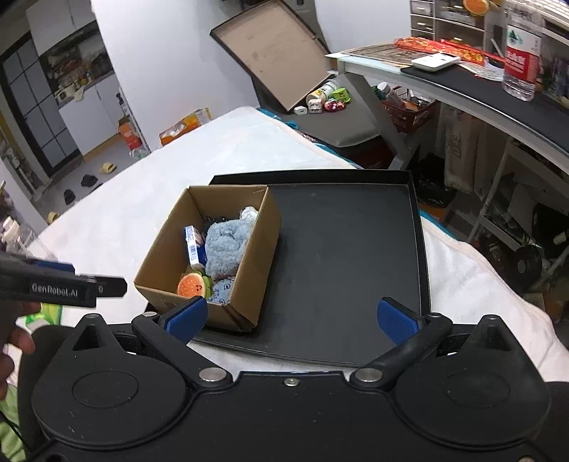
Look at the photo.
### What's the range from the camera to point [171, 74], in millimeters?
1298 mm

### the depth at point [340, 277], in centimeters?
36.8 cm

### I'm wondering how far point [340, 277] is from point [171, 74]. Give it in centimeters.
161.7 cm

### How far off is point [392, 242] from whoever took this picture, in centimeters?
38.8 cm

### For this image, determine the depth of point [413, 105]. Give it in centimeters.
62.7 cm

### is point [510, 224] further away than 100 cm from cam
no

